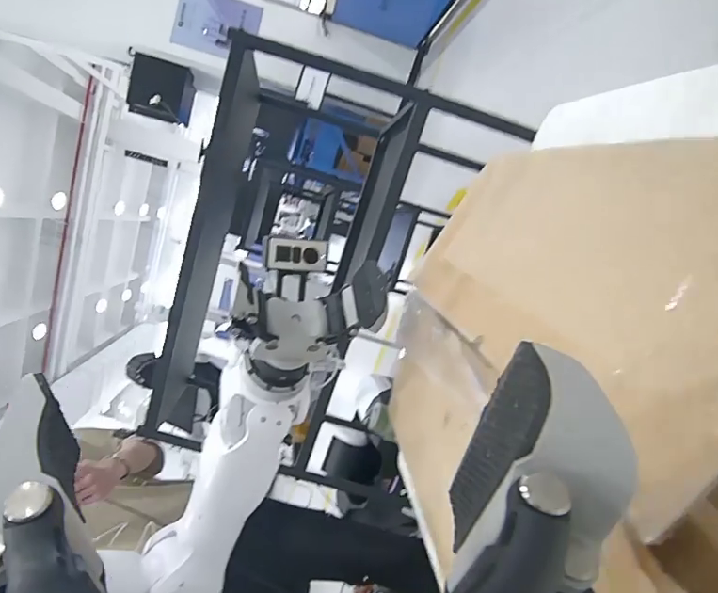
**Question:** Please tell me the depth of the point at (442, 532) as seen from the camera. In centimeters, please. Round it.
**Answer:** 28 centimeters.

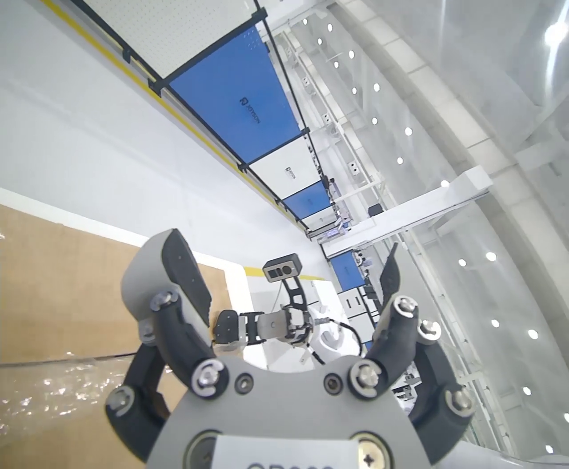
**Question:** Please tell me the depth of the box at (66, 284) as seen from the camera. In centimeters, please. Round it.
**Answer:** 17 centimeters.

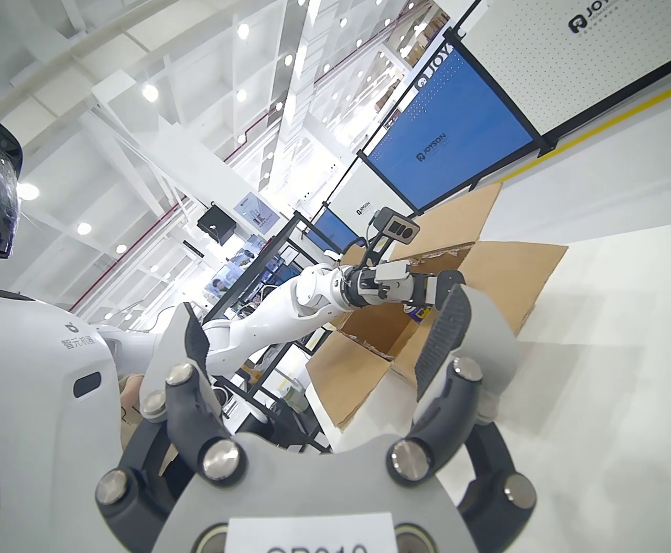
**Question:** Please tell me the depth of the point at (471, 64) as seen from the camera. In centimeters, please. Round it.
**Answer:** 176 centimeters.

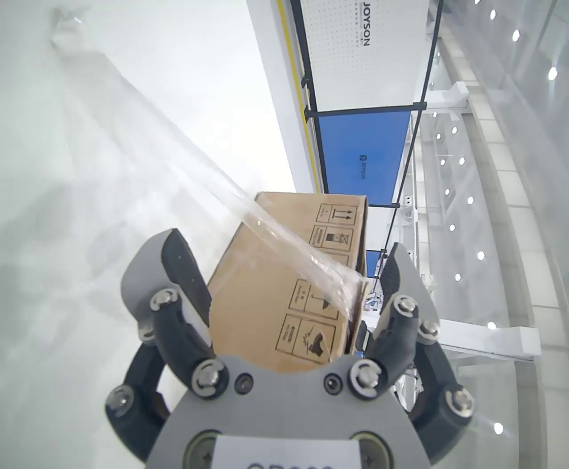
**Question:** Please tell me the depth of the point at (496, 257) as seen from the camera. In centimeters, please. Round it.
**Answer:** 494 centimeters.

